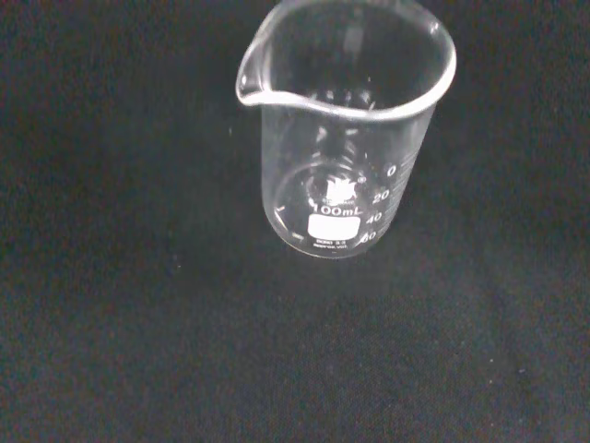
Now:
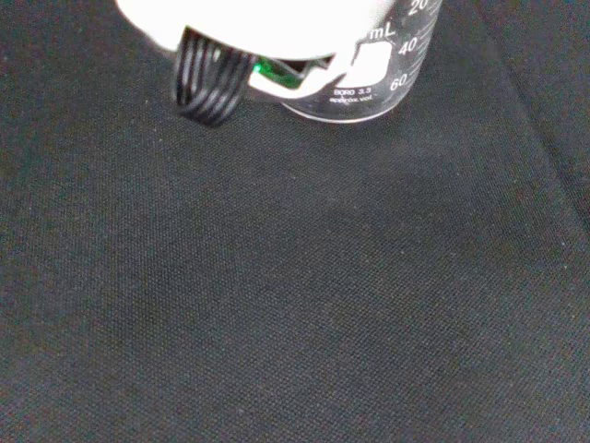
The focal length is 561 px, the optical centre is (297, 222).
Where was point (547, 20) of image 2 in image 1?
[508, 160]
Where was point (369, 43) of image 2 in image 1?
[343, 217]
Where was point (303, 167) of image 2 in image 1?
[296, 295]
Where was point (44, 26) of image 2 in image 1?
[103, 169]
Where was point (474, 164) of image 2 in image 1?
[432, 295]
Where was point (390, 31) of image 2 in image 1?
[358, 211]
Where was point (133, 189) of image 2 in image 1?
[165, 313]
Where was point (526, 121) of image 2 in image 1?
[480, 256]
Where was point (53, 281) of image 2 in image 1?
[106, 389]
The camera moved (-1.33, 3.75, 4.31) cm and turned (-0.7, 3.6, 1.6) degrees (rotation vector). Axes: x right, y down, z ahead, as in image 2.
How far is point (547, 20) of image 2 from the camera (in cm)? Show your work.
Same point in image 1: (508, 160)
Lens distortion: small
Without the rotation = (508, 160) rotated by (0.7, -3.6, -1.6) degrees = (467, 149)
Disparity in y = 149 − 20 = 129 px
Pixels from centre = 149 − 222 = -73 px
Depth = (focal length × move down − pixels from centre × move ahead) ÷ disparity = (561 × 3.75 − (-73) × 4.31) ÷ 129 = (2103.75 − (-314.63)) ÷ 129 = 2418.38 ÷ 129 = 18.7 cm
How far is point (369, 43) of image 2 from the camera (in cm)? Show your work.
Same point in image 1: (343, 217)
Lens distortion: small
Without the rotation = (343, 217) rotated by (0.7, -3.6, -1.6) degrees = (307, 209)
Disparity in y = 209 − 43 = 166 px
Pixels from centre = 209 − 222 = -13 px
Depth = (focal length × move down − pixels from centre × move ahead) ÷ disparity = (561 × 3.75 − (-13) × 4.31) ÷ 166 = (2103.75 − (-56.03)) ÷ 166 = 2159.78 ÷ 166 = 13.0 cm
